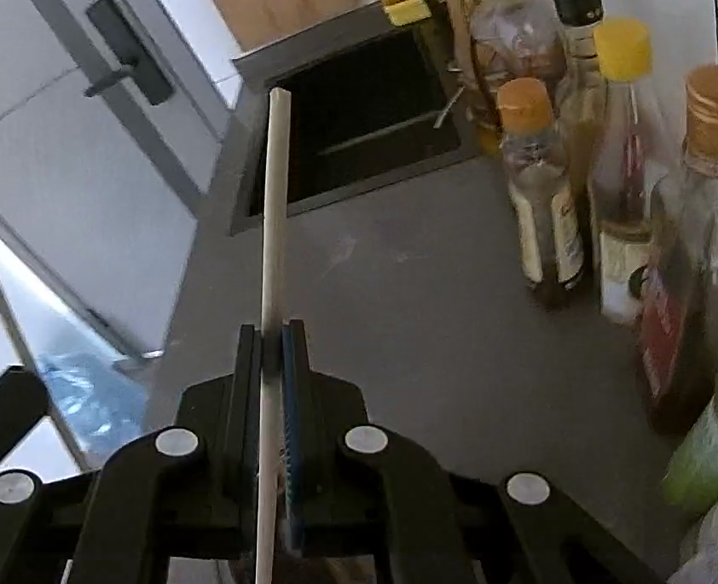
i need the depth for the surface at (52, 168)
47.9 inches.
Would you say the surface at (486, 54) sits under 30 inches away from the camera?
Yes.
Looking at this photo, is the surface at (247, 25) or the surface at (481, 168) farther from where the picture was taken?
The surface at (247, 25).
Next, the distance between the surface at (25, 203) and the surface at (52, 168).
7.4 inches.
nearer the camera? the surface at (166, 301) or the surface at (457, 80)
The surface at (457, 80).
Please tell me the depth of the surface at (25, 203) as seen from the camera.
51.1 inches.
